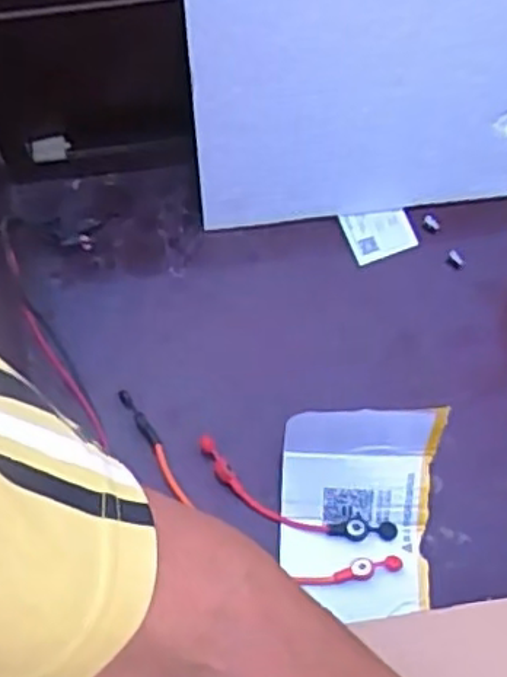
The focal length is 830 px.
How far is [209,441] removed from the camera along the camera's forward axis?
1.883 feet

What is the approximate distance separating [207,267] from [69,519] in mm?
424

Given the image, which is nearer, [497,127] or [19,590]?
[19,590]

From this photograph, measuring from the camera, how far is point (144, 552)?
0.818 feet

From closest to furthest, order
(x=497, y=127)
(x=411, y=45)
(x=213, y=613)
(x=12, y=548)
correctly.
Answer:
(x=12, y=548) < (x=213, y=613) < (x=411, y=45) < (x=497, y=127)

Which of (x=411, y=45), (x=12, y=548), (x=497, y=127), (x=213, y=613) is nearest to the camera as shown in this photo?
(x=12, y=548)

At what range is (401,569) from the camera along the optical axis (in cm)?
56.1

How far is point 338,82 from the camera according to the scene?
56.4 cm

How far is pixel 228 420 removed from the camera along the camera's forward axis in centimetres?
59.3

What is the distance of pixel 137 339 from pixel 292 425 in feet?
0.464

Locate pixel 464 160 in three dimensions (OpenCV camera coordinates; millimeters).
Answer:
(154, -128, 635)

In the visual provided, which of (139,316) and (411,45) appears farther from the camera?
(139,316)

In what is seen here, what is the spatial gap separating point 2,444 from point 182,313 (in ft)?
1.326

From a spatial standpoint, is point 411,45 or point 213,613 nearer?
point 213,613

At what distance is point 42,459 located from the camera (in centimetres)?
23.4

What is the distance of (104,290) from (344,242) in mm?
185

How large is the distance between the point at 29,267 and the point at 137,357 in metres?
0.105

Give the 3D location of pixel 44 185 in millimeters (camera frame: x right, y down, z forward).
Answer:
(-160, -114, 654)

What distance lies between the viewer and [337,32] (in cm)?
53.6

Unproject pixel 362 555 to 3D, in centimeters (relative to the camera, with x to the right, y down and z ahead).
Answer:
(7.6, 15.2, 56.3)

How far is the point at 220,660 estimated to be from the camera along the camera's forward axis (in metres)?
0.262

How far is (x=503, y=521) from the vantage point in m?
0.580

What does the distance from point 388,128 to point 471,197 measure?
0.347 feet
